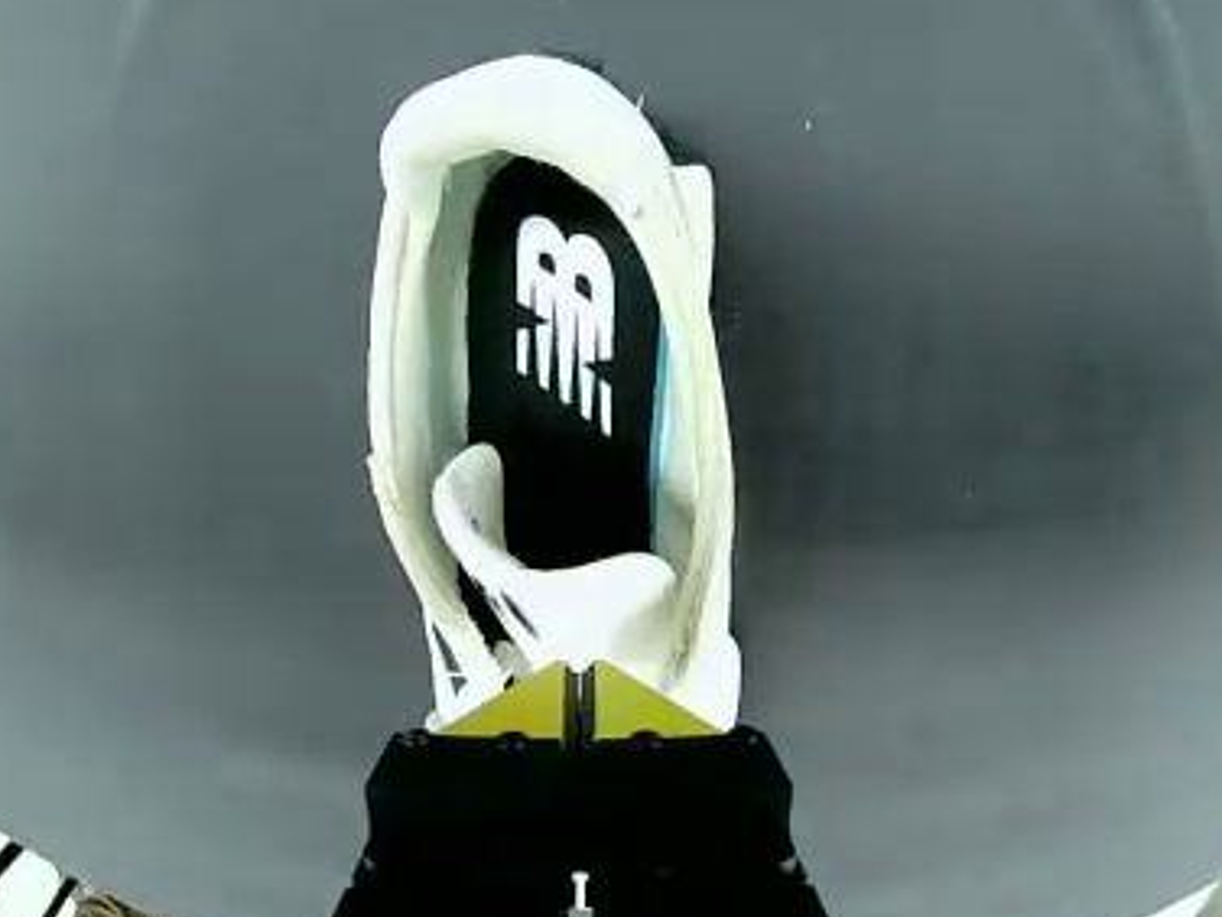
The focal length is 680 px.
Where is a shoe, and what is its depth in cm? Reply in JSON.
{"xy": [485, 297], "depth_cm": 18.9}
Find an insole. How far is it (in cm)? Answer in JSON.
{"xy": [567, 326], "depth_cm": 18.6}
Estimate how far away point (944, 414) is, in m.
0.222
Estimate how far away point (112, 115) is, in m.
0.220
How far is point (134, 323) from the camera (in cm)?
23.8
